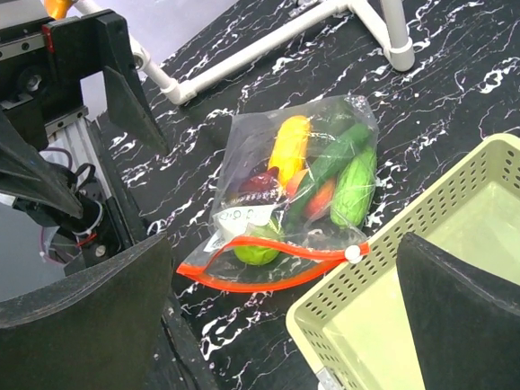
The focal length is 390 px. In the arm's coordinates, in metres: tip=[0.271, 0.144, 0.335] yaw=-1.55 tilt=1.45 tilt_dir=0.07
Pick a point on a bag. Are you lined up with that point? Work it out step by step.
Bag: at (297, 171)
Spot straight below the gripper: (394, 361)
Gap right in the image ~ -0.078 m
Gap up in the image ~ 0.221 m
Image right, in the arm's axes = (cos(yaw), sin(yaw)) = (cos(-1.55), sin(-1.55)) = (0.021, -1.000)
Image up, in the arm's axes = (-sin(yaw), cos(yaw)) = (1.000, 0.021)
Move = gap right * image right + gap up * image up = -0.078 * (0.021, -1.000) + 0.221 * (1.000, 0.021) = (0.219, 0.083) m
Goal = tip + move = (0.271, 0.144) + (0.219, 0.083) = (0.490, 0.227) m
Distance to move = sqrt(0.219**2 + 0.083**2) = 0.234 m
Lined up (within 0.02 m)? 0.234 >= 0.02, so no
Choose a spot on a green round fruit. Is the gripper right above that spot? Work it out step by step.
Green round fruit: at (252, 259)
Spot straight below the gripper: (394, 361)
Gap right in the image ~ -0.145 m
Gap up in the image ~ 0.119 m
Image right, in the arm's axes = (cos(yaw), sin(yaw)) = (cos(-1.55), sin(-1.55)) = (0.021, -1.000)
Image up, in the arm's axes = (-sin(yaw), cos(yaw)) = (1.000, 0.021)
Move = gap right * image right + gap up * image up = -0.145 * (0.021, -1.000) + 0.119 * (1.000, 0.021) = (0.116, 0.147) m
Goal = tip + move = (0.271, 0.144) + (0.116, 0.147) = (0.387, 0.291) m
Distance to move = sqrt(0.116**2 + 0.147**2) = 0.187 m
Lined up (within 0.02 m)? 0.187 >= 0.02, so no
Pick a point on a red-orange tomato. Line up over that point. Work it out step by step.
Red-orange tomato: at (315, 209)
Spot straight below the gripper: (394, 361)
Gap right in the image ~ -0.057 m
Gap up in the image ~ 0.157 m
Image right, in the arm's axes = (cos(yaw), sin(yaw)) = (cos(-1.55), sin(-1.55)) = (0.021, -1.000)
Image up, in the arm's axes = (-sin(yaw), cos(yaw)) = (1.000, 0.021)
Move = gap right * image right + gap up * image up = -0.057 * (0.021, -1.000) + 0.157 * (1.000, 0.021) = (0.156, 0.060) m
Goal = tip + move = (0.271, 0.144) + (0.156, 0.060) = (0.427, 0.204) m
Distance to move = sqrt(0.156**2 + 0.060**2) = 0.167 m
Lined up already (within 0.02 m)? 0.167 >= 0.02, so no
